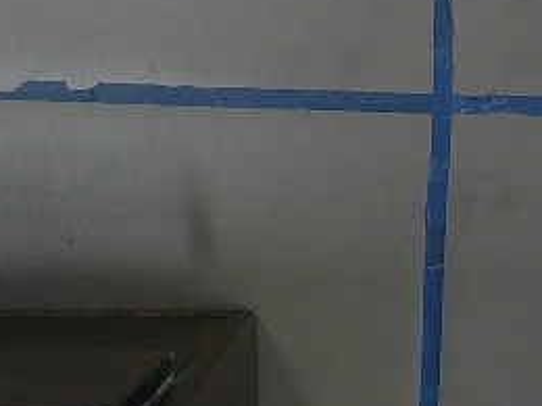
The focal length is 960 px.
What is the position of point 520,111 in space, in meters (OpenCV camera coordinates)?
(0.125, -0.046, 0.474)

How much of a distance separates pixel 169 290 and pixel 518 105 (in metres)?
0.204

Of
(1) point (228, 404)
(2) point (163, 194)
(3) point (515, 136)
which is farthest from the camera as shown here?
(2) point (163, 194)

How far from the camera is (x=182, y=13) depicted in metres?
0.494

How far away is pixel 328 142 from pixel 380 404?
0.141 m

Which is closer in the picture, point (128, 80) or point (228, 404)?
point (228, 404)

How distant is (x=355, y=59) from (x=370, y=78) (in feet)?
0.039

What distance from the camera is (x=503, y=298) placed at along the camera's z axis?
48.8 cm

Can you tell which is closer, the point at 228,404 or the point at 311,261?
the point at 228,404

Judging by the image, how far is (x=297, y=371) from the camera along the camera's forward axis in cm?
50.9

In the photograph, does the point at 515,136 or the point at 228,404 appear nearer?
the point at 228,404

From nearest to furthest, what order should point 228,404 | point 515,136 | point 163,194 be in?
point 228,404 < point 515,136 < point 163,194

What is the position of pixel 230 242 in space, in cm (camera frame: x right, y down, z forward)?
(-2.1, 2.1, 50.6)

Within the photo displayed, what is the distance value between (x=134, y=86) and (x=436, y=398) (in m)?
0.224

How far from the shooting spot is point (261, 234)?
503mm

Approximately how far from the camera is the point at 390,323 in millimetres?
499

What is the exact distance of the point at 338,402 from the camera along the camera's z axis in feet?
1.668

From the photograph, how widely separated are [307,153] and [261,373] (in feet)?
0.393

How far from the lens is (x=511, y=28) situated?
469 millimetres

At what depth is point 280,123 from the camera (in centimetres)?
49.3

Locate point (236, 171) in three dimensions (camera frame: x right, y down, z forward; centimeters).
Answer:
(-1.7, -1.6, 50.0)

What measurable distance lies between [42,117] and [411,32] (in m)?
0.192

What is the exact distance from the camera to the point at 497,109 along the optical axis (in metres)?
0.475
